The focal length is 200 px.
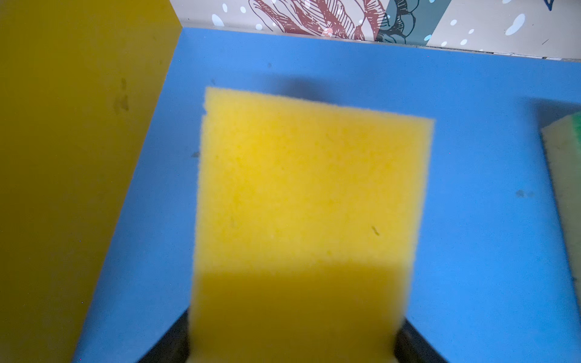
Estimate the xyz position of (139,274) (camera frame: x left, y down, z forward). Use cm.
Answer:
(7.4, 4.5, 10.1)

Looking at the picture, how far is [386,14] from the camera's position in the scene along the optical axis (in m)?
0.324

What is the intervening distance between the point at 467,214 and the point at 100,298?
0.190 metres

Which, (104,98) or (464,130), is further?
(464,130)

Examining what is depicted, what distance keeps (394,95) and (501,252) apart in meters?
0.097

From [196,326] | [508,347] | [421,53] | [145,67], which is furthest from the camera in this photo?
[421,53]

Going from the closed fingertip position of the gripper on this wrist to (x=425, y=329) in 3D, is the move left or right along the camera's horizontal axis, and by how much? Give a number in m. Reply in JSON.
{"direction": "right", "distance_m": 0.064}

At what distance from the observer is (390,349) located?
6.8 centimetres

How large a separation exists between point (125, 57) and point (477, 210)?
0.199 meters

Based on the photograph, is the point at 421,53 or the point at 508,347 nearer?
the point at 508,347

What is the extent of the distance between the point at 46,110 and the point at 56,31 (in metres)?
0.027

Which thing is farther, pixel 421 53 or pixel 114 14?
pixel 421 53

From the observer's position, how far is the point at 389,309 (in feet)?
0.237

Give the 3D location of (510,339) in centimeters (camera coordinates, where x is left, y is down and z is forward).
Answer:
(-10.1, 6.9, 9.3)

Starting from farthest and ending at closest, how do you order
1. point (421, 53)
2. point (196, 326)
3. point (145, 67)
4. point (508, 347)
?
point (421, 53), point (145, 67), point (508, 347), point (196, 326)

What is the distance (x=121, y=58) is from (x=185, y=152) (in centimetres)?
5.1

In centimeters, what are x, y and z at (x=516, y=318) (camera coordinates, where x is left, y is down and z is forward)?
(-10.6, 6.2, 9.6)

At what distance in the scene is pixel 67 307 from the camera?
0.286ft

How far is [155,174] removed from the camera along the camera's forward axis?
0.116 meters

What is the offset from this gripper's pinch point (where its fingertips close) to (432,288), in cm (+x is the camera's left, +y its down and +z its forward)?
(-7.0, 0.0, 0.5)

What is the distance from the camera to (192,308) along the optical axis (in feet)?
0.247

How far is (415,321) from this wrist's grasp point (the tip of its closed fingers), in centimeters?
6.1

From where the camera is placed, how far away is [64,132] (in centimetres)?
8.0

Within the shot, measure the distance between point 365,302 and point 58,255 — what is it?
0.120 m

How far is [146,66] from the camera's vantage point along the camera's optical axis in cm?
11.8

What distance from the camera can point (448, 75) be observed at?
135mm

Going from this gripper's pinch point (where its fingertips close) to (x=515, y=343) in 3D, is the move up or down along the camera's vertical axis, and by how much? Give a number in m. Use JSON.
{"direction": "down", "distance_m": 0.020}
